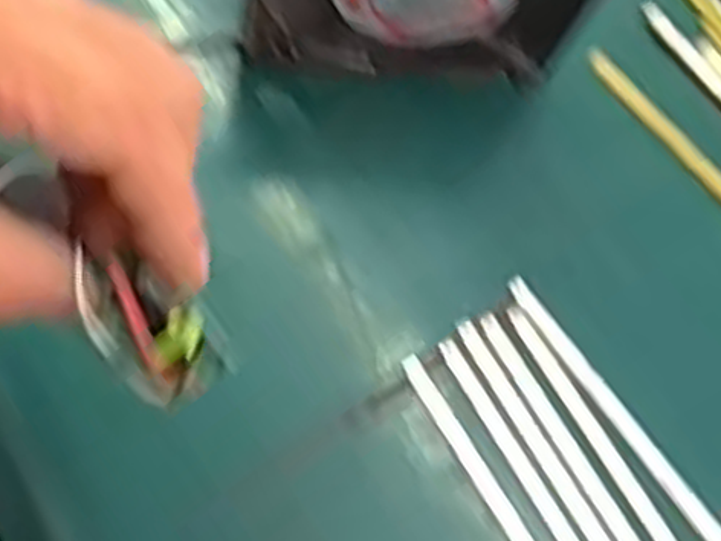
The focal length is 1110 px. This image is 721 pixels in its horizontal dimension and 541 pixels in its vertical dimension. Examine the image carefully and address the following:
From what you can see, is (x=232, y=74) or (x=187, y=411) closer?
(x=187, y=411)

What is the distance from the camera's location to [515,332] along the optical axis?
0.411 metres

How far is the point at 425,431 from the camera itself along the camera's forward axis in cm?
39.4

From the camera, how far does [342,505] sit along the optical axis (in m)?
0.379

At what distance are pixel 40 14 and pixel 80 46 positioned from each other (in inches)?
0.41

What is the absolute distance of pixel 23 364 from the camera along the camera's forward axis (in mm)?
376

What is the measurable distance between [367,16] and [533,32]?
73 millimetres

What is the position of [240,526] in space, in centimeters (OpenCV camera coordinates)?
(-4.1, 8.5, 37.7)

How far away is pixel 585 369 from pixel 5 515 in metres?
0.206

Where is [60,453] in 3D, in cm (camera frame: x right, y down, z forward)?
(-10.3, 6.3, 37.6)

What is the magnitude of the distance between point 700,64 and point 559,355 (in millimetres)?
140

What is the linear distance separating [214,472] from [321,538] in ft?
0.135

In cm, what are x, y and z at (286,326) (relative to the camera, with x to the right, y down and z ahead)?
(-2.7, 2.0, 39.8)

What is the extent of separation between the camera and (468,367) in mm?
405

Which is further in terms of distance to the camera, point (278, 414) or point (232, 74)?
point (232, 74)

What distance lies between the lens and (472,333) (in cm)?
40.8

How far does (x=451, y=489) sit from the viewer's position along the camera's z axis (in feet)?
1.268

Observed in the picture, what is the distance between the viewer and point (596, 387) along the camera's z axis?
1.337ft

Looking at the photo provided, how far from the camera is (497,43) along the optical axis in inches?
16.82

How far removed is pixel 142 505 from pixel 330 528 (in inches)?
2.48
